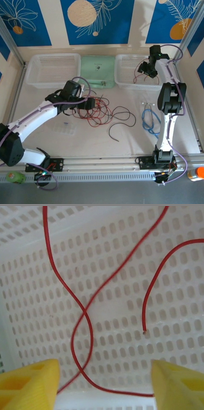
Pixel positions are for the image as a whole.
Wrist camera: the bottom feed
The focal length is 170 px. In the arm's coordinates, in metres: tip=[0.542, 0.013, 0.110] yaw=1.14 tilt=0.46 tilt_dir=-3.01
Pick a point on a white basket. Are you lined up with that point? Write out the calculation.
White basket: at (189, 295)
Spot straight below the gripper: (125, 334)
Offset right in the picture ≈ 0.059 m
Offset up in the picture ≈ 0.040 m
Picture right, in the arm's axes = (cos(yaw), sin(yaw)) = (cos(1.14), sin(1.14)) = (0.418, 0.909)
Picture up, in the arm's axes = (-sin(yaw), cos(yaw)) = (-0.909, 0.418)
Move = offset right · picture right + offset up · picture up = 0.059 · (0.418, 0.909) + 0.040 · (-0.909, 0.418) = (-0.012, 0.070) m
Goal = tip + move = (0.542, 0.013) + (-0.012, 0.070) = (0.530, 0.083) m
Distance to move = √((-0.012)² + 0.070²) = 0.071 m
Lined up (within 0.02 m)? 0.071 ≥ 0.02, so no
